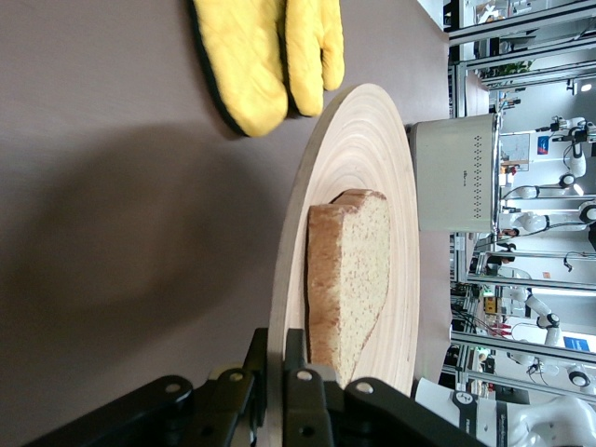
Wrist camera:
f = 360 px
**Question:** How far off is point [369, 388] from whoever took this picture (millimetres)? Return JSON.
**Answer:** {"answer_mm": 110}

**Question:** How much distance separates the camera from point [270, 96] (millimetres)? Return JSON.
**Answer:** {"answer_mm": 309}

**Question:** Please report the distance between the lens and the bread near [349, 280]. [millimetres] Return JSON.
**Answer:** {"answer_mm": 192}

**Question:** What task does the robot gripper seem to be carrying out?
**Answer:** Handling a round wooden board with food

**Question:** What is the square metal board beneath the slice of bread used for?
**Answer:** The board under the bread is round and wooden, not square and metal, and it is holding the slice.

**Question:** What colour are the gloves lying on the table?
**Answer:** Yellow and black

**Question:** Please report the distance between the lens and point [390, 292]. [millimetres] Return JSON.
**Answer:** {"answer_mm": 306}

